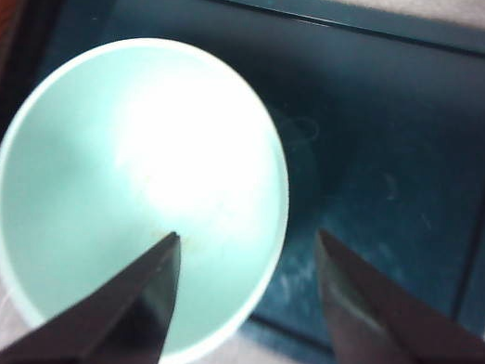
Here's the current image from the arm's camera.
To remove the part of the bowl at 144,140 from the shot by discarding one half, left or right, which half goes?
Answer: left
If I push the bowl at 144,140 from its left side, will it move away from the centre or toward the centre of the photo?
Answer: toward the centre
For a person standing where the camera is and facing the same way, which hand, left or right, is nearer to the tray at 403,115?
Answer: right
